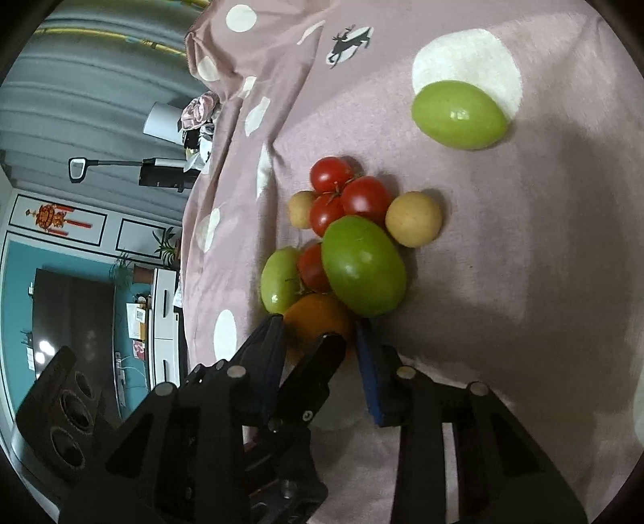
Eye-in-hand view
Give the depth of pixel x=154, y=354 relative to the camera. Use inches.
60.3
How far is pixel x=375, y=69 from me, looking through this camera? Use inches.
4.8
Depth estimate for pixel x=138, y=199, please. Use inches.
61.2
